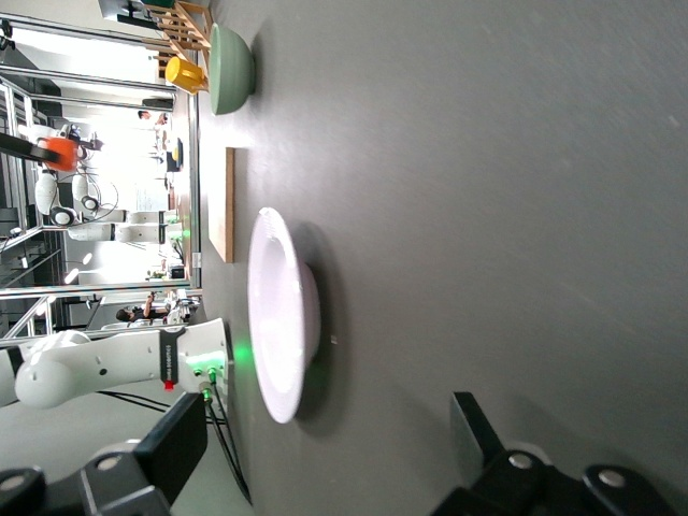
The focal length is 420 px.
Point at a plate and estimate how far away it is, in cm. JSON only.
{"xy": [283, 292], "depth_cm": 47.2}
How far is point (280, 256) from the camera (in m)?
0.467
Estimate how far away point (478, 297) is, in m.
0.198
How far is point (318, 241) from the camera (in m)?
0.393
